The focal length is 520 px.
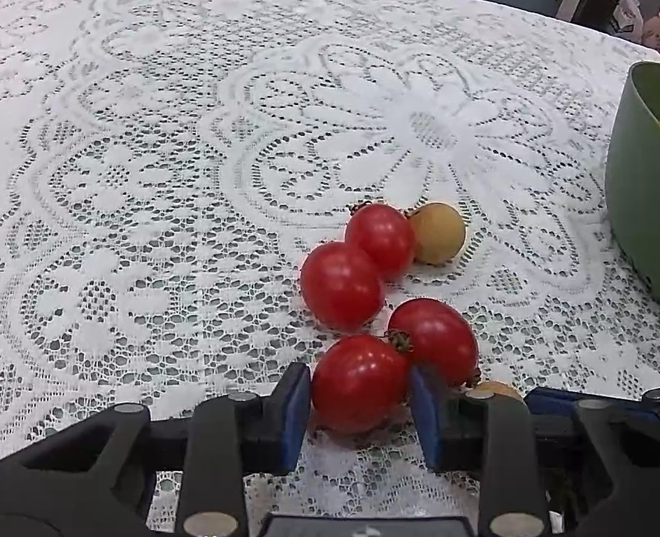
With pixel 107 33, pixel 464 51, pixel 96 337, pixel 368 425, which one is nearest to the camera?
pixel 368 425

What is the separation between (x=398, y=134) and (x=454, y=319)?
15.2 centimetres

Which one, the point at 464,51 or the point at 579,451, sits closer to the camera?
the point at 579,451

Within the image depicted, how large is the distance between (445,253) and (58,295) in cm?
15.8

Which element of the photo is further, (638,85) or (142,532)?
(638,85)

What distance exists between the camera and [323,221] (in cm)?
23.4

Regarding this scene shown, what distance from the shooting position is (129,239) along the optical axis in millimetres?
204

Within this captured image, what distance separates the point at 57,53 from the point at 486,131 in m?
0.29

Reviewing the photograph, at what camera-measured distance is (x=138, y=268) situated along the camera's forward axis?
0.20 metres

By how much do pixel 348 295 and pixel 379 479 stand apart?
0.06m

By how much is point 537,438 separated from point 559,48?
1.605 ft

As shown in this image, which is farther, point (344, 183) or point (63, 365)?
point (344, 183)

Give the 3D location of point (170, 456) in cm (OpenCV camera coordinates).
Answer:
(-3.2, 3.7, 9.6)

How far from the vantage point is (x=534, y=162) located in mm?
302

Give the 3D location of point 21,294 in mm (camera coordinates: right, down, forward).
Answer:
(-121, 11, 178)

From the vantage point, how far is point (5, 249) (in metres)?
0.19

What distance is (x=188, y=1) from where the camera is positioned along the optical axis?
373mm

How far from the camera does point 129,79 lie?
28.3 centimetres

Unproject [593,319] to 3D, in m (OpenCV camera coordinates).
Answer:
(0.124, 0.025, 0.225)

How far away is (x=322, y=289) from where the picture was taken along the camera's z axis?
181 millimetres

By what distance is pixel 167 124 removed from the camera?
0.843ft

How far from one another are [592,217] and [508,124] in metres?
0.09

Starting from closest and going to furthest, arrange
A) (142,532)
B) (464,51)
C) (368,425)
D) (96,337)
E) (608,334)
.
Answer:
(142,532)
(368,425)
(96,337)
(608,334)
(464,51)
